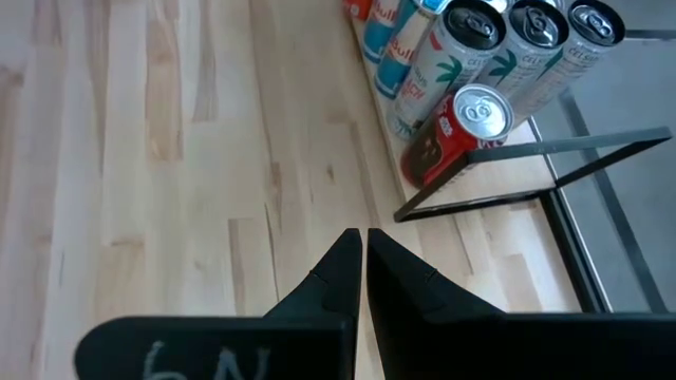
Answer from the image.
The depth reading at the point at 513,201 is 45.9 cm.
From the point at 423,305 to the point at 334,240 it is 34.5 cm.
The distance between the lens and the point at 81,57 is 43.6 cm.
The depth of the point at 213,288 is 36.5 cm.
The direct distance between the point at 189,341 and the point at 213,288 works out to 36.0 cm.
